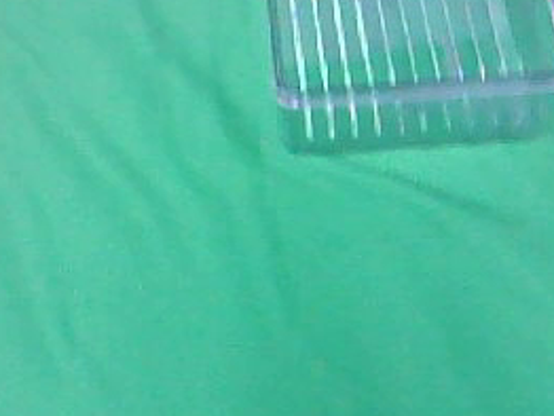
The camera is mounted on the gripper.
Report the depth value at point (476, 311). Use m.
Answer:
0.444 m
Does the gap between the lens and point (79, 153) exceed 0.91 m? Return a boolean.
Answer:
false
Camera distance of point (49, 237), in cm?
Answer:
46.2 cm
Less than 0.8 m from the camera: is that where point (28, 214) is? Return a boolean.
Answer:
true
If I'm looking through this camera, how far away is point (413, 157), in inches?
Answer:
19.1 in
